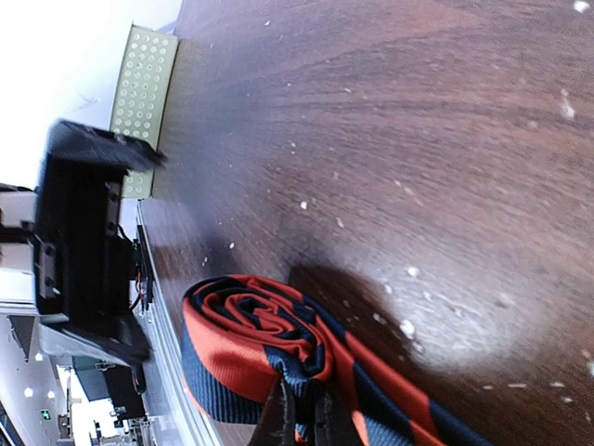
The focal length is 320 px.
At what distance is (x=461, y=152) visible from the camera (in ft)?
0.22

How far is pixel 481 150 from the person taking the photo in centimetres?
6.3

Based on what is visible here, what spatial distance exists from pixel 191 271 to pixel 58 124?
156mm

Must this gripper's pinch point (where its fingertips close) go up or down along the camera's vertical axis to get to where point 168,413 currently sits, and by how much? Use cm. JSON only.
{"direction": "down", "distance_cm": 21.6}

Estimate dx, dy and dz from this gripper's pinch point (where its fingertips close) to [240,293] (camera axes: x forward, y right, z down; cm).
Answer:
(2.0, -2.4, -2.8)

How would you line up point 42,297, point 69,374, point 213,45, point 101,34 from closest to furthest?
point 42,297
point 213,45
point 101,34
point 69,374

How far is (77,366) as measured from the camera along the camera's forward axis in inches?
24.55

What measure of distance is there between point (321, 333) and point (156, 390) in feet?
1.61

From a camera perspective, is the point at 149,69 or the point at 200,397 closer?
the point at 200,397

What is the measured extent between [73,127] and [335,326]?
0.16m

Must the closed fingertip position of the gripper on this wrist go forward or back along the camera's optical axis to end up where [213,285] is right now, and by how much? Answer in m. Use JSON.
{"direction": "forward", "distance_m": 0.019}

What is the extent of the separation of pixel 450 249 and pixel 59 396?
14.983 ft

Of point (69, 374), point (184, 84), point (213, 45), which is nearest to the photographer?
point (213, 45)

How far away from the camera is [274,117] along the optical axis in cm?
14.4

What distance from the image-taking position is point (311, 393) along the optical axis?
0.07 m

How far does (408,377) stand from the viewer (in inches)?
2.99

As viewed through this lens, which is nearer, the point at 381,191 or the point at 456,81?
the point at 456,81

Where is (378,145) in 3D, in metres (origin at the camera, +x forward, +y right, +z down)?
(0.090, 0.023, -0.023)

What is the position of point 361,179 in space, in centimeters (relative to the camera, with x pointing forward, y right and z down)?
(9.6, 1.8, -1.3)

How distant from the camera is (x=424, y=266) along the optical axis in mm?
76

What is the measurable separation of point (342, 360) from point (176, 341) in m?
0.26

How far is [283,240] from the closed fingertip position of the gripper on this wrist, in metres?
0.06

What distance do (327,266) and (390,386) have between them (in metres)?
0.05

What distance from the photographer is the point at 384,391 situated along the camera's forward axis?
77mm

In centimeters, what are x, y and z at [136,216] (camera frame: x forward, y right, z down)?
(66.3, -38.2, -1.0)

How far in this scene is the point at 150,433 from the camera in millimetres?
601

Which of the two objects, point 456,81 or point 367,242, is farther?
point 367,242
